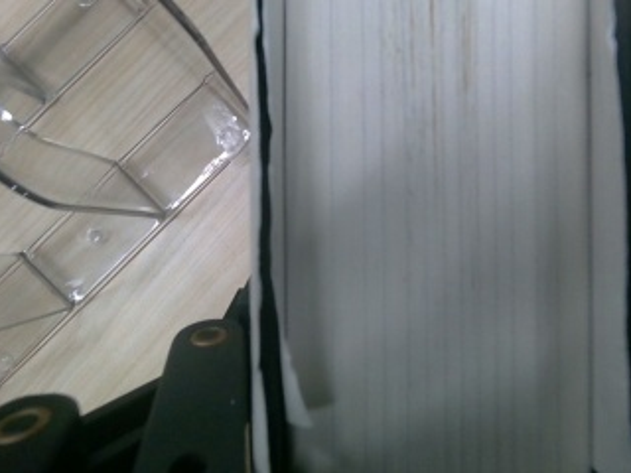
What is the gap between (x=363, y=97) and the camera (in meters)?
0.06

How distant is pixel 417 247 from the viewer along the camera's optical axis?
64 millimetres

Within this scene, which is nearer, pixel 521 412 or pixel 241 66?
pixel 521 412

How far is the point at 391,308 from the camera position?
64 millimetres

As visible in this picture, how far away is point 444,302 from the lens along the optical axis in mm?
63

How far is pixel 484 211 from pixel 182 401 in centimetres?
5.1

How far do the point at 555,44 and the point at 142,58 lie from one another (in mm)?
266

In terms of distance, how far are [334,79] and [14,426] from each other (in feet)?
0.21

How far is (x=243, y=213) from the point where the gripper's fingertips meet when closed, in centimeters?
17.3

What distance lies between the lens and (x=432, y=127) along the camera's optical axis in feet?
0.21

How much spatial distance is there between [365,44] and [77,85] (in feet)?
0.87

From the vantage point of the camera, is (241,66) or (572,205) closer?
(572,205)

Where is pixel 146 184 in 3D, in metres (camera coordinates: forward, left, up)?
(0.273, 0.104, 0.032)

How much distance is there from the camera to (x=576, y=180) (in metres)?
0.06

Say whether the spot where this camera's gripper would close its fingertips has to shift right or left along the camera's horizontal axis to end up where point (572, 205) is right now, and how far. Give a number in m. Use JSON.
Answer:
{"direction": "right", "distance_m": 0.020}

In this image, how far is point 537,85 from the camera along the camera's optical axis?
0.198ft

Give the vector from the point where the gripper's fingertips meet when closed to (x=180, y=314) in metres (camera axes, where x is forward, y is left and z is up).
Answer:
(0.162, 0.102, -0.041)

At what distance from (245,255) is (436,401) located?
0.718 ft

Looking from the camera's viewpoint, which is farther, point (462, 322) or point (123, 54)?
point (123, 54)

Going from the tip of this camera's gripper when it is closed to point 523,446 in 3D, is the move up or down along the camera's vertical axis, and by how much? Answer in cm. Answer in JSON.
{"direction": "down", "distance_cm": 2.4}

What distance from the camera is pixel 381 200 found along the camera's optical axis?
0.210 ft

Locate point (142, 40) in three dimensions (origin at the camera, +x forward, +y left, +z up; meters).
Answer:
(0.270, 0.105, 0.120)

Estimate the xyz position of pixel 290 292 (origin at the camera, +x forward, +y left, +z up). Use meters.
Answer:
(0.066, 0.004, -0.009)

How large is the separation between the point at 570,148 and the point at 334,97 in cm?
3.6

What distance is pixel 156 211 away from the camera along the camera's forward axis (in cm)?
26.8
